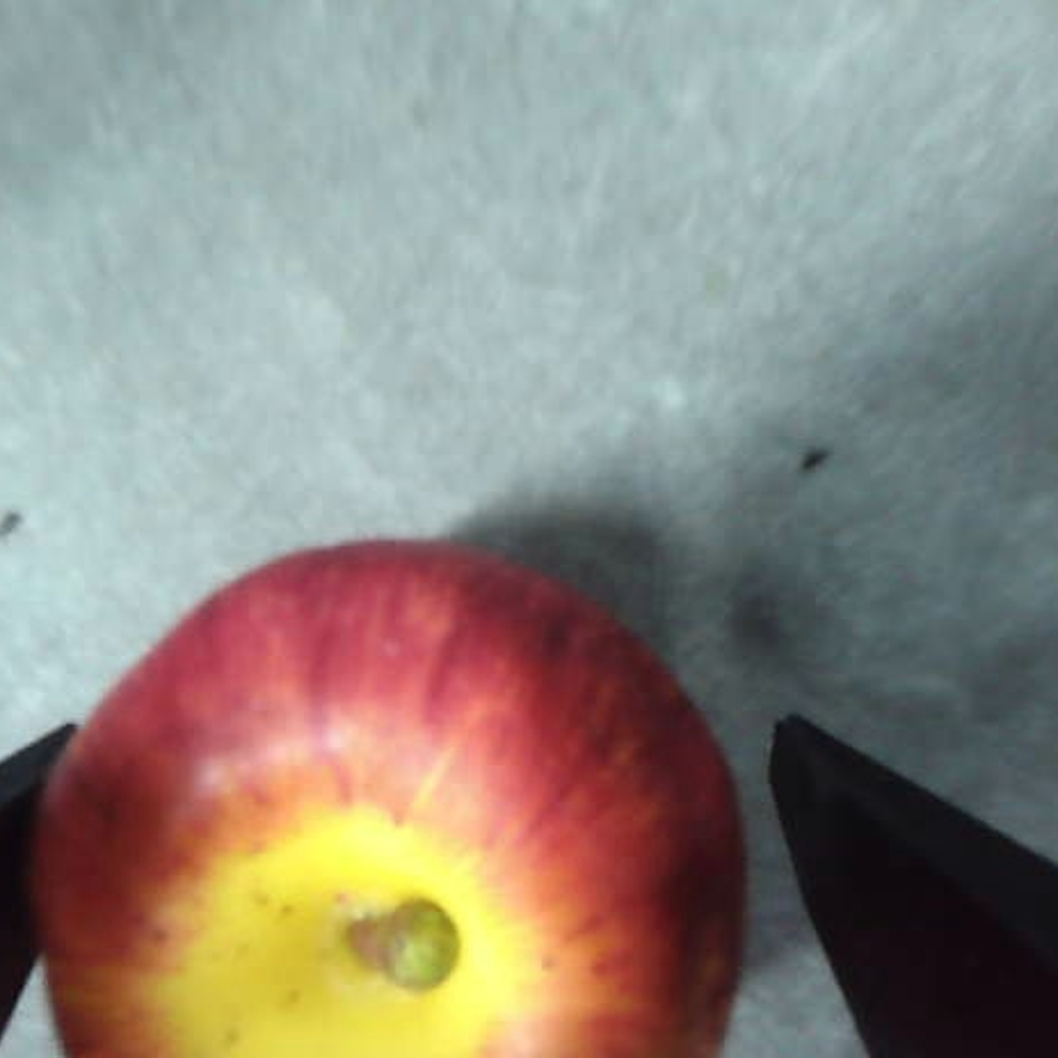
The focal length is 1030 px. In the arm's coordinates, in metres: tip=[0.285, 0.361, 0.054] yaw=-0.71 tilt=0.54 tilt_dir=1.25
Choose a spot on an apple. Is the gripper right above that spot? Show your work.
Apple: pixel (394, 810)
Going straight down, the gripper lands at: (440, 754)
Error right in the image ≈ 0.006 m (as if seen from straight overhead; perspective puts the point's pixel left of the landing spot)
Error up in the image ≈ 0.001 m
Image right, in the arm's axes = (cos(yaw), sin(yaw)) = (cos(-0.71), sin(-0.71)) = (0.758, -0.652)
Image up, in the arm's axes = (-sin(yaw), cos(yaw)) = (0.652, 0.758)
Move = error right × image right + error up × image up = 0.006 × (0.758, -0.652) + 0.001 × (0.652, 0.758) = (0.005, -0.003) m
New position = tip + move = (0.285, 0.361) + (0.005, -0.003) = (0.290, 0.358) m
Distance to move = √(0.005² + (-0.003)²) = 0.006 m
Lined up (within 0.02 m)? 0.006 < 0.02, so yes
